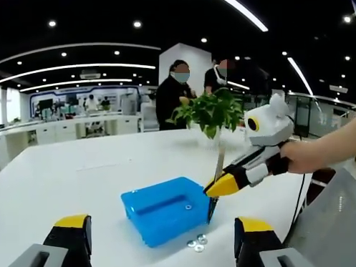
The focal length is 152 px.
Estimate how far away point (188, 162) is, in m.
0.619
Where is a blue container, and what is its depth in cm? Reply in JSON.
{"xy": [167, 210], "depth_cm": 31.5}
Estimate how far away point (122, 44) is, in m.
3.027
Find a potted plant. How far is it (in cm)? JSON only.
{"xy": [210, 111], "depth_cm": 69.0}
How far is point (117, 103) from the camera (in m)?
4.854
